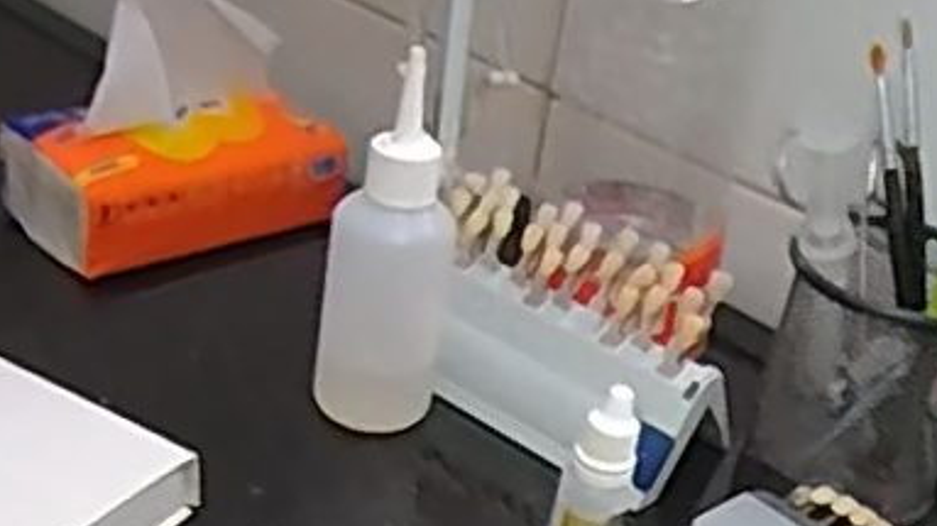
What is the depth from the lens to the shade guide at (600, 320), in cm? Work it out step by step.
Edge pixels: (457, 175), (650, 504)
Actual span parallel to the image plane ≈ 15.2 cm
Span in pixels = √((650 - 457)² + (504 - 175)²) = 381 px
Focal length ≈ 1420 px
Depth = focal length × actual span / span in pixels = 1420 × 15.2 / 381 = 56.7 cm
